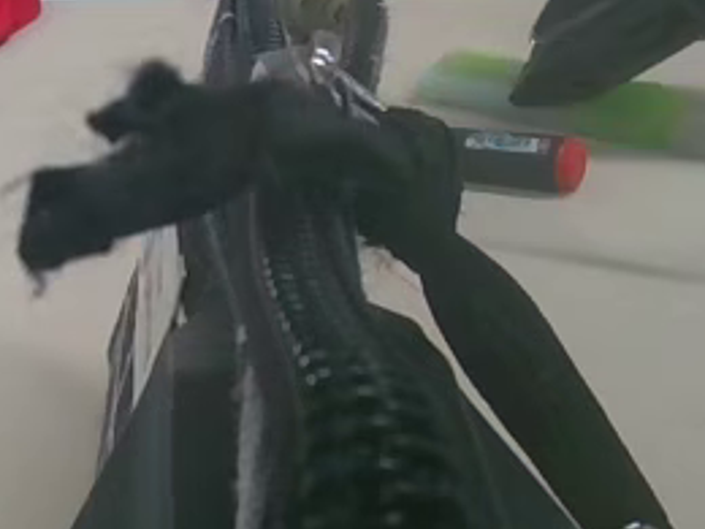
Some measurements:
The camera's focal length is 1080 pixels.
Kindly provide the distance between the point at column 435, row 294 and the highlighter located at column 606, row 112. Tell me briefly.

Somewhere around 33.0 cm.

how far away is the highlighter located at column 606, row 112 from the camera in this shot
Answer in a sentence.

The depth is 41.6 cm.

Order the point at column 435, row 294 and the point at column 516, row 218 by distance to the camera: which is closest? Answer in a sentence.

Pretty sure it's the point at column 435, row 294.

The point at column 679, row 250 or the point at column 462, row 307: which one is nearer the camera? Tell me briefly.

Going with the point at column 462, row 307.

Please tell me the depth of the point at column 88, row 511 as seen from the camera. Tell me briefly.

7.5 cm, roughly.

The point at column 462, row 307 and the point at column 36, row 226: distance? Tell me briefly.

Around 4.3 cm.

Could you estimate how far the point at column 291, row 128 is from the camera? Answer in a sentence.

That's 7.9 cm.

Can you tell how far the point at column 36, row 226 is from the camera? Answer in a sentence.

The camera is 7.7 cm from the point at column 36, row 226.

